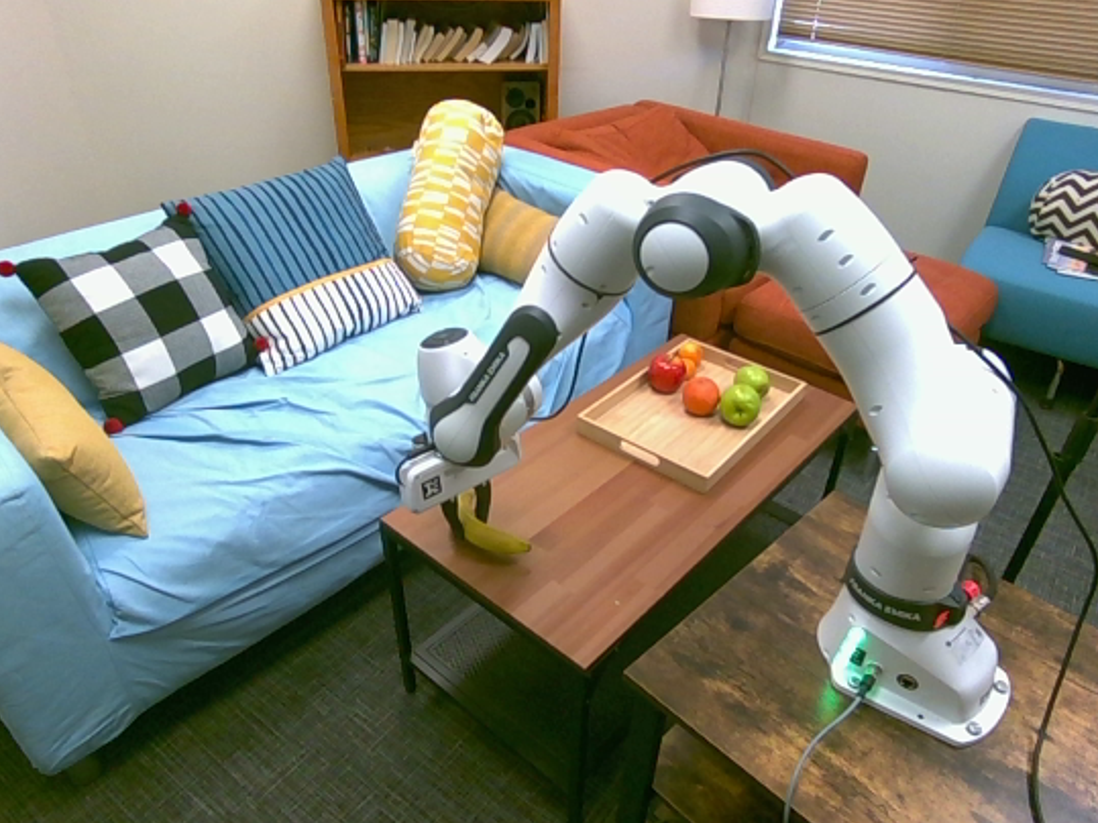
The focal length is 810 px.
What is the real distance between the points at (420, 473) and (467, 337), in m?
0.210
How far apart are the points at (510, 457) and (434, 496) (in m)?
0.137
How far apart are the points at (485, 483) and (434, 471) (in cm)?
10.9
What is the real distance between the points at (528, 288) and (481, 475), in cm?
38.2
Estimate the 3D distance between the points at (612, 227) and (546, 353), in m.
0.163
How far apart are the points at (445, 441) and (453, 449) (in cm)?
1.5
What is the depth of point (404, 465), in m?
1.148
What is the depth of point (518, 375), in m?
0.951
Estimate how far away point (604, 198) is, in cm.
85.4
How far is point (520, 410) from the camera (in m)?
1.056
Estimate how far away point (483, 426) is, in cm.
99.5
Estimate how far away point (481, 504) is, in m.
1.260
